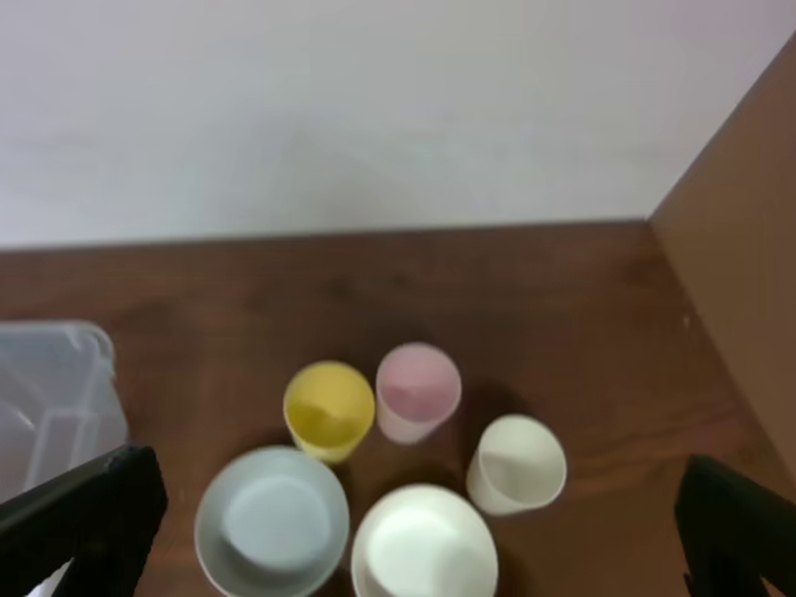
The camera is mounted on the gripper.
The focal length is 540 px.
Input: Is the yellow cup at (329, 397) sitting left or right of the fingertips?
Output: Left.
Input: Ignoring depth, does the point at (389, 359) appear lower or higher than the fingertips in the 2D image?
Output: Higher.
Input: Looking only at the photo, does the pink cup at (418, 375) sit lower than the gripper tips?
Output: No.
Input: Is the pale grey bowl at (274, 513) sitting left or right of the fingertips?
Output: Left.
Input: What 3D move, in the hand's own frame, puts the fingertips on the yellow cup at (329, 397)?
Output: Left by 7.6 cm, down by 21.3 cm, forward by 33.2 cm.
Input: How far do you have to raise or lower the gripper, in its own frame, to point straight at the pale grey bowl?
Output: Down by 29.9 cm.
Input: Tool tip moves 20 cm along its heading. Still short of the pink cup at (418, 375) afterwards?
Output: Yes.
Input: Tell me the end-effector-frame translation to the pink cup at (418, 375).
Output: Right by 0.4 cm, down by 20.4 cm, forward by 35.4 cm.
